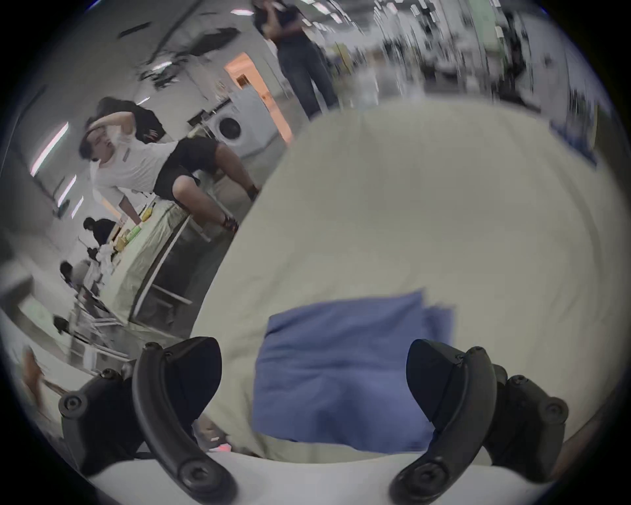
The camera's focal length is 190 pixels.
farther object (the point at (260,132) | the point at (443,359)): The point at (260,132).
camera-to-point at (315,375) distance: 7 inches.
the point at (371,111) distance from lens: 24 inches.
